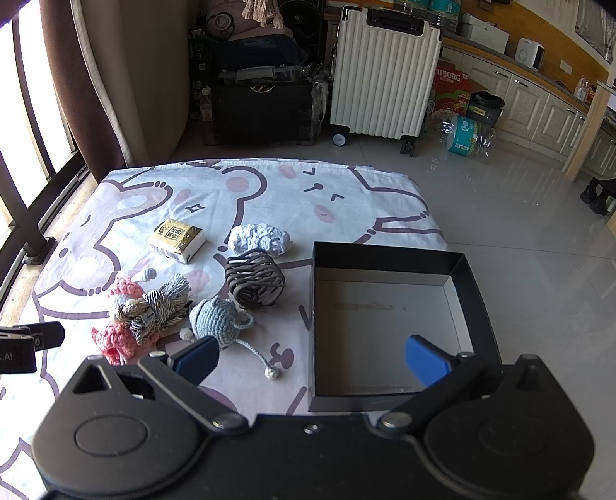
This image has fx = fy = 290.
depth from camera for the blue crochet mouse at (214,317)
Roughly is fine. Don't use digits.
Answer: twenty-eight centimetres
which of the red carton at (452,89) and the pale crumpled cloth ball at (260,238) does the camera see from farther away
Answer: the red carton
Can you tell how far the open black box at (390,257) is from the camera? Roughly is fine. Don't use digits.
Answer: thirty-four centimetres
closer one? the point at (212,443) / the point at (212,140)
Answer: the point at (212,443)
